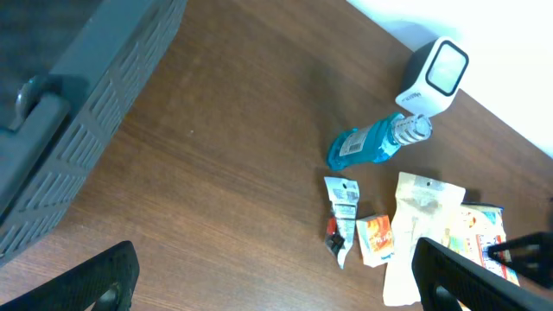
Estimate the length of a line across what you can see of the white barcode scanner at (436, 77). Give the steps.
Real span ≈ 10.1 cm
Edge pixels: (407, 64), (457, 88)
Span in pixels = sqrt((457 - 407)^2 + (88 - 64)^2) = 55 px
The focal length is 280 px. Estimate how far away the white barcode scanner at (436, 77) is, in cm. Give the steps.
Depth = focal length * real span / span in pixels = 280 * 10.1 / 55 = 51.4 cm
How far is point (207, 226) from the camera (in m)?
0.386
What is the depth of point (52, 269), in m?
0.315
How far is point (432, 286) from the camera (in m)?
0.084
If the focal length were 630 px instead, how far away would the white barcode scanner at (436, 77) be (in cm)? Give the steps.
Depth = focal length * real span / span in pixels = 630 * 10.1 / 55 = 115.7 cm
